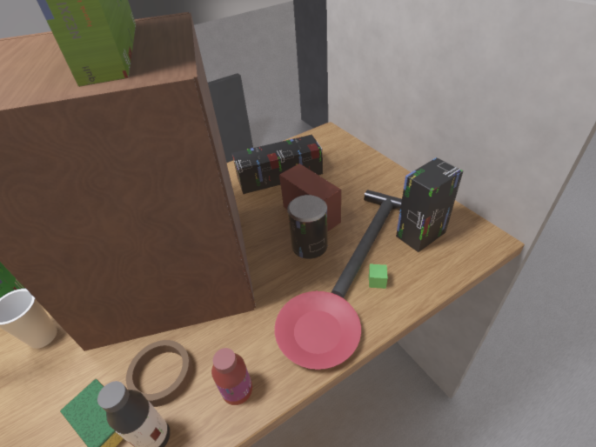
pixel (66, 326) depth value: 0.579m
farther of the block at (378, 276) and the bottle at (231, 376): the block
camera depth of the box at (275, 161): 0.871m
